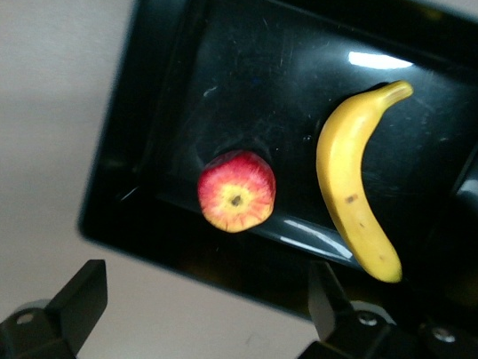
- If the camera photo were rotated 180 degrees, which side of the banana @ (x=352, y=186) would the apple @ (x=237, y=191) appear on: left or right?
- right
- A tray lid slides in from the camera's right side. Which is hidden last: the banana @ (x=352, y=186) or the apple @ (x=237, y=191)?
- the apple
